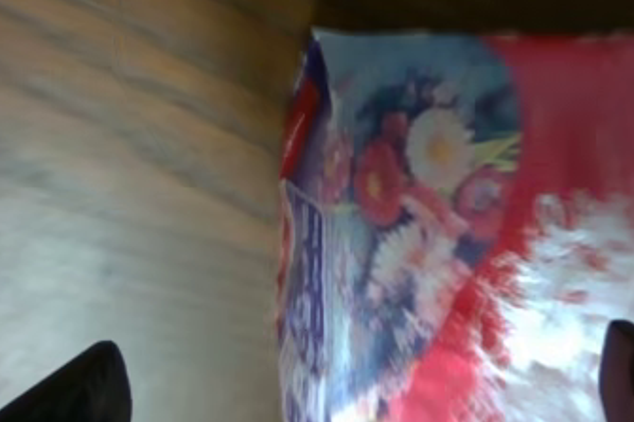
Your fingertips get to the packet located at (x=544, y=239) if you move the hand 3.9 centimeters to the right, 0.6 centimeters up and 3.5 centimeters forward.
